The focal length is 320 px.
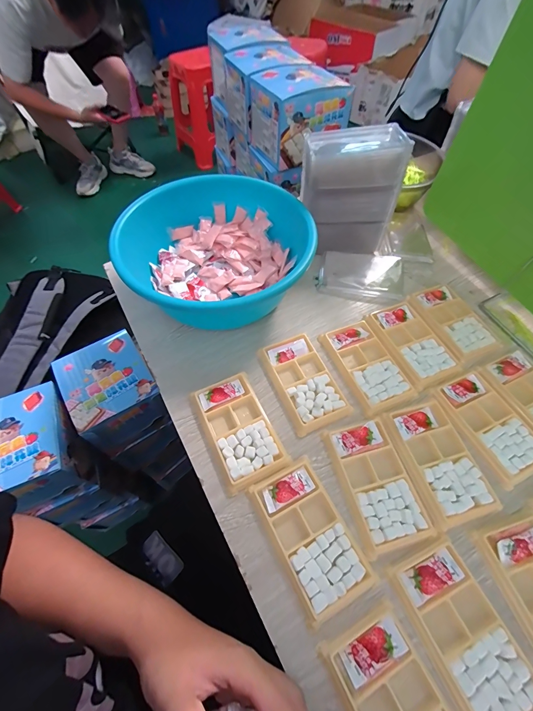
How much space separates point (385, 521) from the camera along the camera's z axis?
0.337 m

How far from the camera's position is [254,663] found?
0.243 meters

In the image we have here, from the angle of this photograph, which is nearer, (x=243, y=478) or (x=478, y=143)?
(x=243, y=478)

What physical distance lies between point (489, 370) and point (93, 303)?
91.5 cm

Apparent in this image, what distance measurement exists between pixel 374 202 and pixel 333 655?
567 millimetres

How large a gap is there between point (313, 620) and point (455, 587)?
0.140 meters

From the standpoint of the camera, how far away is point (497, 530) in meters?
0.333

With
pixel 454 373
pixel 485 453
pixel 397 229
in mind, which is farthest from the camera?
pixel 397 229

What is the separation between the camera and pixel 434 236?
60.0cm

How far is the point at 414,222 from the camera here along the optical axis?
658mm

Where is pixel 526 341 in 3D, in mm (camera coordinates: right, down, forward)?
(396, -21, 484)

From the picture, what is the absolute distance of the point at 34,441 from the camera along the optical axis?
20.28 inches

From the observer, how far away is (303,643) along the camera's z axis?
29.0cm

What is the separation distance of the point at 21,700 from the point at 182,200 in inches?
22.52

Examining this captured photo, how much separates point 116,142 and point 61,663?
2.306 m

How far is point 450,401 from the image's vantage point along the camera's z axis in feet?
1.366

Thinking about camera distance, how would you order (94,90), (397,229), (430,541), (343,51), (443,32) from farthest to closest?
1. (343,51)
2. (94,90)
3. (443,32)
4. (397,229)
5. (430,541)

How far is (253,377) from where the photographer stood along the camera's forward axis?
44.6 cm

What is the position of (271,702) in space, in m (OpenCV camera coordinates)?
(0.003, 0.244, 0.224)

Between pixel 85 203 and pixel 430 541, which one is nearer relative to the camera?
pixel 430 541

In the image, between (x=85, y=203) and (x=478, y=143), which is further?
(x=85, y=203)

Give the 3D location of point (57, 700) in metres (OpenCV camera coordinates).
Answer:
(-0.144, 0.238, 0.219)
